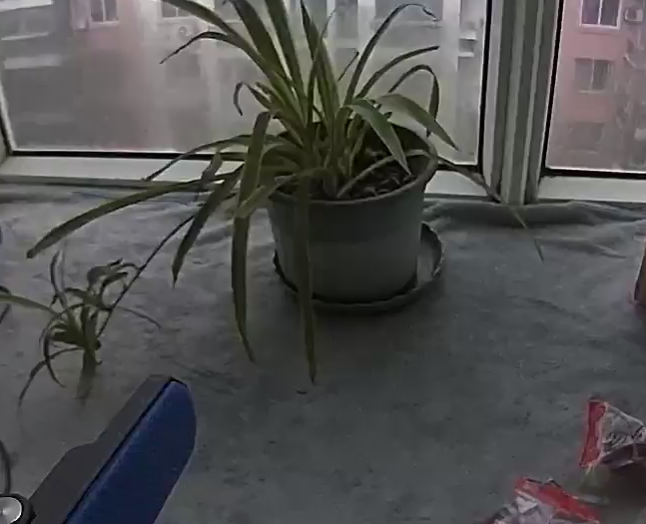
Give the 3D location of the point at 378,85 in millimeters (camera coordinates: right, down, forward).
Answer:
(55, -182, 616)

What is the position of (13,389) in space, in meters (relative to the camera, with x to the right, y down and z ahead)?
(-0.262, 0.109, 0.461)

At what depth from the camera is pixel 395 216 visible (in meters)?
0.459

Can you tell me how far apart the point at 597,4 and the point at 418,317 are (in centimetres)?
35.1

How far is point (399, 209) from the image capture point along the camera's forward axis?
1.498ft

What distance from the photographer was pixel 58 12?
2.139 feet

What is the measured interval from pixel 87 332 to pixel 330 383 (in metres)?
0.194

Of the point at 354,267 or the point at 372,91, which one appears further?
the point at 372,91

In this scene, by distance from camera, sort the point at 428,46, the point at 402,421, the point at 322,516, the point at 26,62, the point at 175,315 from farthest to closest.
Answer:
1. the point at 26,62
2. the point at 428,46
3. the point at 175,315
4. the point at 402,421
5. the point at 322,516

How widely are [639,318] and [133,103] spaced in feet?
1.971

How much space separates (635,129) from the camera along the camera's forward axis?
1.925 feet

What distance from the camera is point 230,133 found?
2.297 ft

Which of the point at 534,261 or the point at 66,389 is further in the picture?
the point at 534,261

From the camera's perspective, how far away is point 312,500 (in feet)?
1.227

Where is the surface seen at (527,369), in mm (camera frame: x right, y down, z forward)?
(152, 84, 443)

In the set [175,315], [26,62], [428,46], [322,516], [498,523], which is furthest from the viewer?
[26,62]

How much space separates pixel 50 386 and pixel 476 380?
34.0 centimetres

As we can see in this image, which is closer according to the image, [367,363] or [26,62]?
[367,363]

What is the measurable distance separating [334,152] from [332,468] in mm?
230

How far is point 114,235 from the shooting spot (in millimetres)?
639

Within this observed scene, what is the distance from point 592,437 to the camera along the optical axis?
34.7 centimetres

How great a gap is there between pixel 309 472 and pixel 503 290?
0.240 metres

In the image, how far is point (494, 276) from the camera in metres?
0.535
